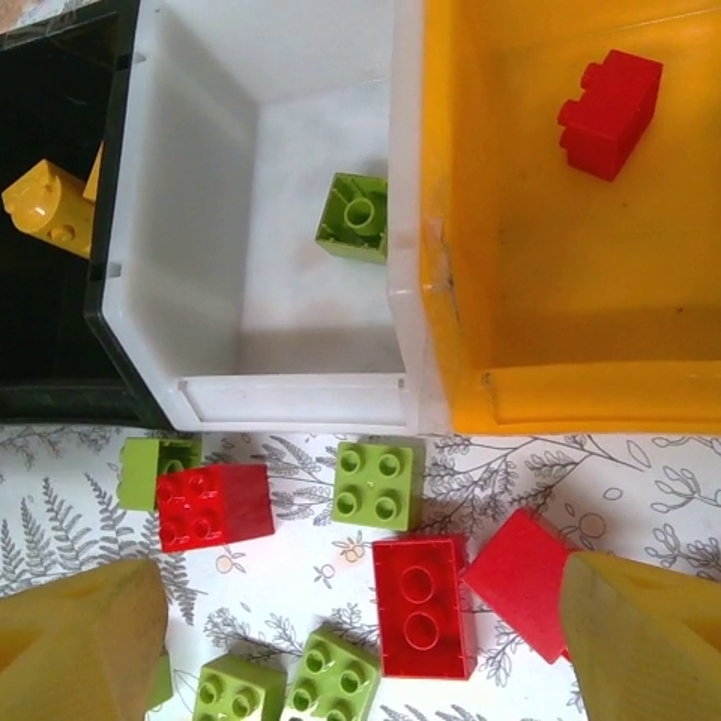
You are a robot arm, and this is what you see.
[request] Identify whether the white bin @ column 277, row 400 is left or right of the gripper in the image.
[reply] left
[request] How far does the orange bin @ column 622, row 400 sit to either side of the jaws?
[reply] right 0.083 metres
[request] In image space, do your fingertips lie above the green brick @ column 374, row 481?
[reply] no
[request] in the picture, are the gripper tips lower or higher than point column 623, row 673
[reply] higher
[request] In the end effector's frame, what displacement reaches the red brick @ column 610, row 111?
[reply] right 0.089 metres / up 0.064 metres / forward 0.150 metres
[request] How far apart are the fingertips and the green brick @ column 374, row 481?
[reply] 0.136 metres
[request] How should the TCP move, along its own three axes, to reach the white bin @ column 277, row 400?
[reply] left 0.031 metres / down 0.038 metres / forward 0.130 metres
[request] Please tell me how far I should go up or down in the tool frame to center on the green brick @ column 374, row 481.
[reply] down 0.067 metres
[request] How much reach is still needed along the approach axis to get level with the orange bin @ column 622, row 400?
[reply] 0.090 metres
